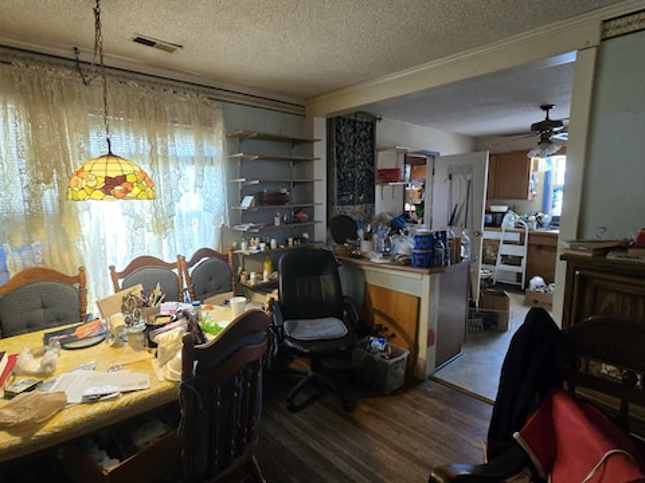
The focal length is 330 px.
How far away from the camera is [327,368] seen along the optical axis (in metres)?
2.66

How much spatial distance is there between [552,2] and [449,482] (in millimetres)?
2297

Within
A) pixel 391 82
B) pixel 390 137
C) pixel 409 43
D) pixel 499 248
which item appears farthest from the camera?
pixel 499 248

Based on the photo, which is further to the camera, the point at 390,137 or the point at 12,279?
the point at 390,137

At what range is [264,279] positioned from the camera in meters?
3.00

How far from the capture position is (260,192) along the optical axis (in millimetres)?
3098

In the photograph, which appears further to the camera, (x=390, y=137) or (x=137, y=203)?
(x=390, y=137)

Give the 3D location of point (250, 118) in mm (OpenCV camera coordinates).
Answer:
(-709, -1185, 3100)

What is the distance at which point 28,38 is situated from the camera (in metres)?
1.85

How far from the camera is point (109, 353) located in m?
1.47

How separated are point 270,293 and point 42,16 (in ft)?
7.97

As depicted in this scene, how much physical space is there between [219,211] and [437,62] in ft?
6.93

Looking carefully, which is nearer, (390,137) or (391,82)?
(391,82)

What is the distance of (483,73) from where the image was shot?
94.7 inches

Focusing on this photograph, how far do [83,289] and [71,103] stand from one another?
1222 millimetres

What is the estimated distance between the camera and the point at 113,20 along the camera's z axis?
174 cm

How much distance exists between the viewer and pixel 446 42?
7.37ft

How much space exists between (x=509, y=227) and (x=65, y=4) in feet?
18.8

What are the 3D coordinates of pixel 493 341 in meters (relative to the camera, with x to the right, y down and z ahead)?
(1.67, 0.99, 3.40)

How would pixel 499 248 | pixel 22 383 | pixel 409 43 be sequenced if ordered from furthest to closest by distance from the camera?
pixel 499 248 → pixel 409 43 → pixel 22 383

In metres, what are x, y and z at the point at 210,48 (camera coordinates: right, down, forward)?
(-0.77, -1.31, 2.16)

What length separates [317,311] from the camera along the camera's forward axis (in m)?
2.71

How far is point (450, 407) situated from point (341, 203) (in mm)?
2255
